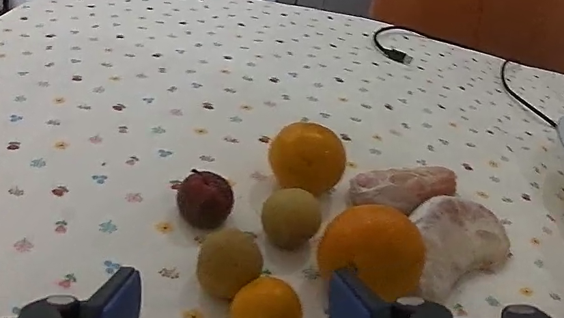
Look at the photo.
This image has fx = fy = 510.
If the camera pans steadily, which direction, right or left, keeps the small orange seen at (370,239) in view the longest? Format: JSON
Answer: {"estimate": "right"}
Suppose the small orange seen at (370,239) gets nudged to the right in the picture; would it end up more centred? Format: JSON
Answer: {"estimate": "no"}
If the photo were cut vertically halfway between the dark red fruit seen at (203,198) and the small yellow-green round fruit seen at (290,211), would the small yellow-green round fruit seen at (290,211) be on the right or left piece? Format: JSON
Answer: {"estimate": "right"}
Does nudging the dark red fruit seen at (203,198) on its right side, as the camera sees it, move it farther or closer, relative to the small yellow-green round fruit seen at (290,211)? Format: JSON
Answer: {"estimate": "farther"}
